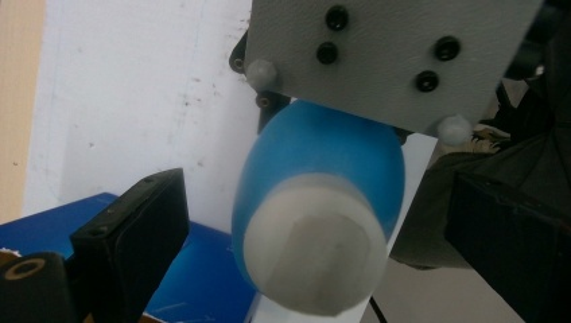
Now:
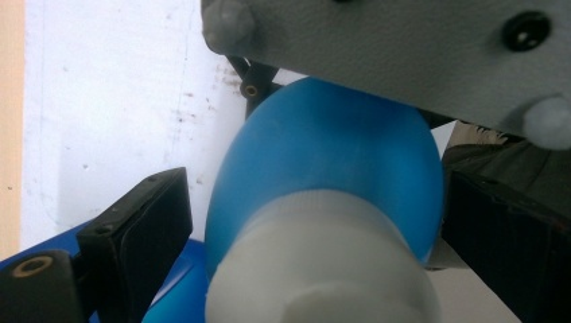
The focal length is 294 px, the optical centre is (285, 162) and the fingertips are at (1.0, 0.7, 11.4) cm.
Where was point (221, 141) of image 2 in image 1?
[225, 126]
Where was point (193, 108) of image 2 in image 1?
[199, 92]
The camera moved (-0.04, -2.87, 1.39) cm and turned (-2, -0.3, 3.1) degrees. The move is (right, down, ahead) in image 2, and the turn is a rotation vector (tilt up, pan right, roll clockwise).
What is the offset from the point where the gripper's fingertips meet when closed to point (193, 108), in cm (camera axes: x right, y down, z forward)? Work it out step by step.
In image 1: (199, 92)
Lens distortion: small
Corrected for the turn = (199, 92) rotated by (2, 0.3, -3.1) degrees = (196, 86)
Parallax in y = 86 - 108 = -22 px
Pixels from centre = 86 - 162 = -76 px
Depth = (focal length * move down - pixels from centre * move ahead) / parallax = (294 * (-2.87) - (-76) * 1.39) / (-22) = (-843.78 - (-105.64)) / (-22) = -738.14 / (-22) = 33.6 cm
Right of the camera = (x - centre x) * depth / focal length = (193 - 285) * 33.6 / 294 = -10.5 cm
Down from the camera = (y - centre y) * depth / focal length = (108 - 162) * 33.6 / 294 = -6.2 cm
From the fingertips = (right, down, depth) - fingertips = (-10.5, -6.2, 33.6) - (1.0, 0.7, 11.4) = (-11.5, -6.9, 22.2) cm
Between the fingers? no
